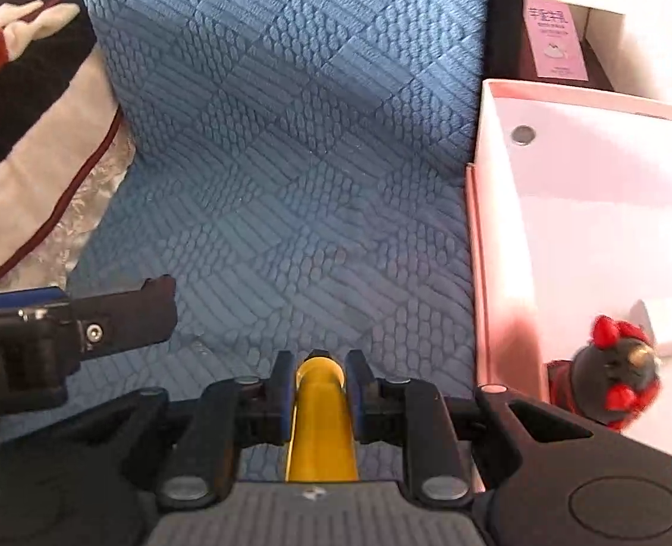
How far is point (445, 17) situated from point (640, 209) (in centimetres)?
25.0

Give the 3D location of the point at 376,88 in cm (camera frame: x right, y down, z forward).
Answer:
(3.4, -15.1, 33.8)

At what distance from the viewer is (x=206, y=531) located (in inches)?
1.88

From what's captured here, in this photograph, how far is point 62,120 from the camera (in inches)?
12.79

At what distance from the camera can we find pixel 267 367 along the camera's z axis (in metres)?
0.288

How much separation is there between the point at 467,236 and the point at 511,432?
0.286m

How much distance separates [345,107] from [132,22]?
0.694ft

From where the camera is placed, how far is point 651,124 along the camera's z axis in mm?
271

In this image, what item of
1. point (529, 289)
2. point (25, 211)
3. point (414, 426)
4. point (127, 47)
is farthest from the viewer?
point (127, 47)

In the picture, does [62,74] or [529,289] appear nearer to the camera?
[529,289]

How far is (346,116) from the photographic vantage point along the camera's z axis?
37.2 centimetres

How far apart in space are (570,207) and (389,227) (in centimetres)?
16.5

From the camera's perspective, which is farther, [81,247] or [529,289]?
[81,247]

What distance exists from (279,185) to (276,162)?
0.028 meters

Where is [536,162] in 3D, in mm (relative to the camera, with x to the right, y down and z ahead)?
(166, -89, 329)

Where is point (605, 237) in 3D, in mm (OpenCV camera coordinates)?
(232, -28, 327)

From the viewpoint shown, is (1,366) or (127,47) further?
(127,47)

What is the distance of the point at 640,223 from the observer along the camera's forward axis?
329 millimetres

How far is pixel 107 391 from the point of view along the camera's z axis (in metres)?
0.285

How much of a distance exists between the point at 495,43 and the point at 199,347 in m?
0.306

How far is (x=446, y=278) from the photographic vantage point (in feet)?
1.053

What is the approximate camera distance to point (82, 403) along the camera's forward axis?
0.278 metres

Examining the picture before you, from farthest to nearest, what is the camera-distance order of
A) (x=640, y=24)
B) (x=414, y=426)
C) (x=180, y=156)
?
(x=640, y=24), (x=180, y=156), (x=414, y=426)
